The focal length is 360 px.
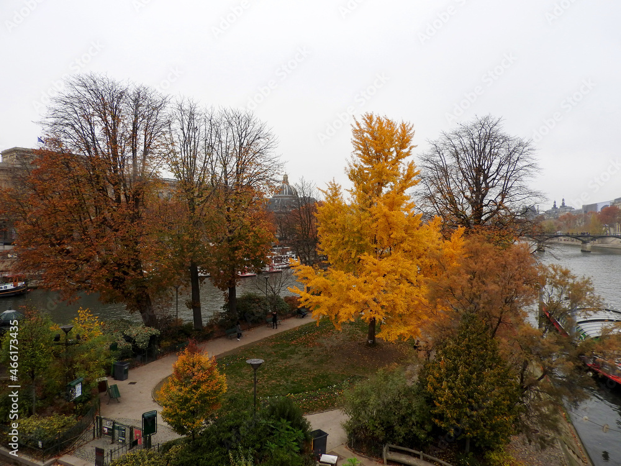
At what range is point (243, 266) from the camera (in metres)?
22.5

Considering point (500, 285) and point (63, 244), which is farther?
point (63, 244)

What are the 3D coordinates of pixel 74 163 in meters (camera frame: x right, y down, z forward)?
(-11.33, -3.33, 17.42)

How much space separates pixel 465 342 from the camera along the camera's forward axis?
10203 millimetres

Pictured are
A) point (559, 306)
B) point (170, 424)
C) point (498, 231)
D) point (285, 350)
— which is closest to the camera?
point (170, 424)

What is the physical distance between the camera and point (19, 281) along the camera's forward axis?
17062mm

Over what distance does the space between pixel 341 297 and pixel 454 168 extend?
1890 centimetres

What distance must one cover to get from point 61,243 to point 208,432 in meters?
12.3

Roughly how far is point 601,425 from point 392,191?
14.6m

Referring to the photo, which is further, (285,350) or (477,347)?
(285,350)

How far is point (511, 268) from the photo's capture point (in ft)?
41.9

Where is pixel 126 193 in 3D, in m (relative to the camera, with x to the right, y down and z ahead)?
(-9.48, -2.03, 18.67)

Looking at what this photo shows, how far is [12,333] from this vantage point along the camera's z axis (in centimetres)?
1137

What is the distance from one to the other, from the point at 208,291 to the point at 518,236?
32.0m

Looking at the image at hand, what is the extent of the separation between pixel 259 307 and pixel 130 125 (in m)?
13.6

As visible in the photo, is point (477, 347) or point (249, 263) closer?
point (477, 347)

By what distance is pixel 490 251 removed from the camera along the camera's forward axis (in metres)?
14.0

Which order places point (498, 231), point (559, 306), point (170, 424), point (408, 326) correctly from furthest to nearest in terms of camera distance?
point (498, 231) → point (408, 326) → point (559, 306) → point (170, 424)

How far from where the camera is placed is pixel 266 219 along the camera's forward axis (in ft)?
89.4

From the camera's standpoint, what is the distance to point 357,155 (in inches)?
656

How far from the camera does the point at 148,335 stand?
17484 mm

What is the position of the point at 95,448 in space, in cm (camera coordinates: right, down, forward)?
(-574, 578, 970)

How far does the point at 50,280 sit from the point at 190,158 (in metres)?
10.2
